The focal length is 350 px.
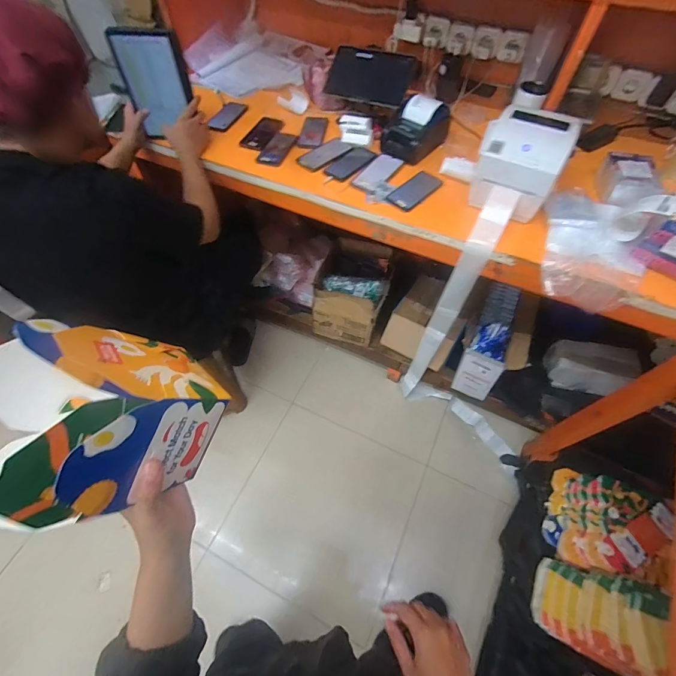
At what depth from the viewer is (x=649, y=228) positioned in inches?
29.60

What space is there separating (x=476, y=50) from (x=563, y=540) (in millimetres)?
1551

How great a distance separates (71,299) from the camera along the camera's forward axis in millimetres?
1295

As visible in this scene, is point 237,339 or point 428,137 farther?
point 237,339

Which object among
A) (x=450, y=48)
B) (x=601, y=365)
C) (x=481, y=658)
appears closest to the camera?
(x=481, y=658)

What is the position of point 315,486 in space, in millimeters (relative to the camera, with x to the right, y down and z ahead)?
(-90, 594, 1402)

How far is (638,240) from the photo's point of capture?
0.768m

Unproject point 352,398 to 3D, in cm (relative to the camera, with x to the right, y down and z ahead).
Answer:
(6.2, 26.6, 153.4)

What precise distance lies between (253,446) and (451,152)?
1.269 metres

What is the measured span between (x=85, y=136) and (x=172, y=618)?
89.8 cm

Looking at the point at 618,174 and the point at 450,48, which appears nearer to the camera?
the point at 618,174

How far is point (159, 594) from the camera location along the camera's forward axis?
0.975ft

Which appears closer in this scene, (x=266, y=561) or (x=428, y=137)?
(x=428, y=137)

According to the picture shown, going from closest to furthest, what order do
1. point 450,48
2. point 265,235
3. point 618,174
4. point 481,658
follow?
point 618,174, point 481,658, point 450,48, point 265,235

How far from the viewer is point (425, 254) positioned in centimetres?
92.5

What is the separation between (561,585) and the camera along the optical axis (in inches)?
39.41

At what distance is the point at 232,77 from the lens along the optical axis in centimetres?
130.1

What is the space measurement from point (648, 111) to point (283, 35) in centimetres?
131.3

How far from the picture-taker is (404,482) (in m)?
1.366

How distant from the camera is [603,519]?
1.040 m

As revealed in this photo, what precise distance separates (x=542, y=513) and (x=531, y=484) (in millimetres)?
99

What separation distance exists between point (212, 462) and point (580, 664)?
1.275 meters

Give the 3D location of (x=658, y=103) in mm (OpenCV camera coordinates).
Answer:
(985, -720, 1079)
